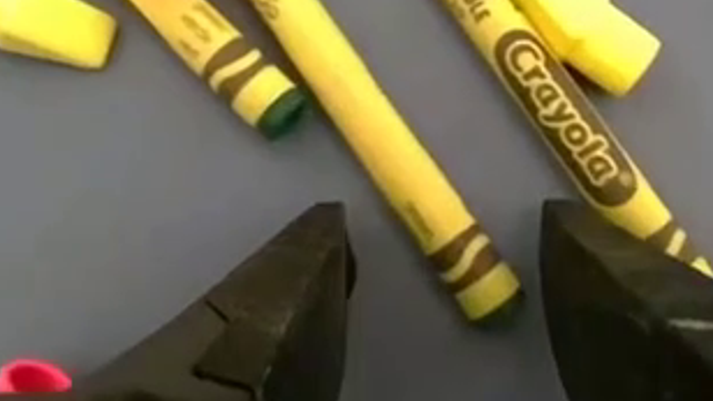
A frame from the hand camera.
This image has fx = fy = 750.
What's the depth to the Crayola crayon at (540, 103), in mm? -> Maybe 108 millimeters.
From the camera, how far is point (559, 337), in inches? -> 3.9 inches from the camera.
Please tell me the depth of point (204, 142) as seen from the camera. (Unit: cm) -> The camera is 11.2 centimeters from point (204, 142).
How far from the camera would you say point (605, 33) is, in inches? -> 4.2 inches or so.
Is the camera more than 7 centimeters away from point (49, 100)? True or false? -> True
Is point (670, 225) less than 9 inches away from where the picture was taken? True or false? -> True
